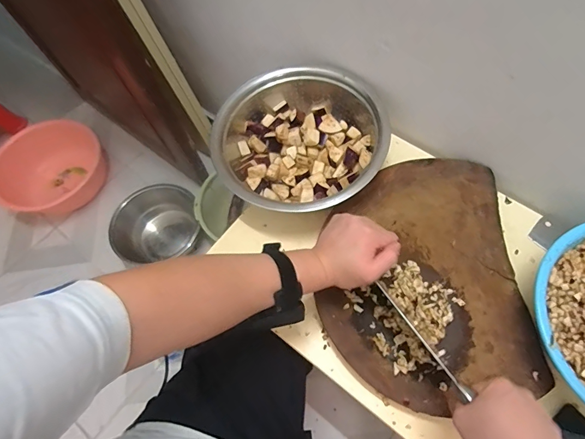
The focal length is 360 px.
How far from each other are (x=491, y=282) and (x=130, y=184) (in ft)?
3.631

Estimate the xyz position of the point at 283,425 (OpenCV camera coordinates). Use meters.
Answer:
(-0.011, 0.288, 0.511)

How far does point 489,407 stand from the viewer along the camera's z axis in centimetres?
32.7

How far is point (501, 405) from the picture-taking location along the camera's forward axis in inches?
12.74

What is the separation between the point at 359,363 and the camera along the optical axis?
0.477 meters

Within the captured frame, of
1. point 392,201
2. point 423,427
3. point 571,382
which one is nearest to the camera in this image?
point 571,382

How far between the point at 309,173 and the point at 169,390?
392mm

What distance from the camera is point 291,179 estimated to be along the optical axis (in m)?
0.619

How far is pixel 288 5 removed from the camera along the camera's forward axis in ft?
3.912

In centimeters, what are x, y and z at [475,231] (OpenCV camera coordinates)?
(28.0, 1.8, 52.9)

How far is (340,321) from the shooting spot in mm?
503

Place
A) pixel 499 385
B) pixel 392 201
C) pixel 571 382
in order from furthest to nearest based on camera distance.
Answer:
pixel 392 201, pixel 571 382, pixel 499 385

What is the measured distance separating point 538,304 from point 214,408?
430 mm

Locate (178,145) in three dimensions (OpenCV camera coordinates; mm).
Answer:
(-373, -245, 1234)

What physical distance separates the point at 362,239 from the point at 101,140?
121.8cm

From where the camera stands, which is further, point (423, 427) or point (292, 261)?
point (423, 427)

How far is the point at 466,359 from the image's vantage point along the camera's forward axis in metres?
0.460

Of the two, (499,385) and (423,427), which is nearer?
(499,385)

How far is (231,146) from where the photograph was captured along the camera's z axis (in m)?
0.646

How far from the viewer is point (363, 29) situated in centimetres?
117.7

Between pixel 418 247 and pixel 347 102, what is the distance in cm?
30.3

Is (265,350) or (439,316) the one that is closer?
(439,316)

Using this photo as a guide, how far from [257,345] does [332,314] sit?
11.9cm
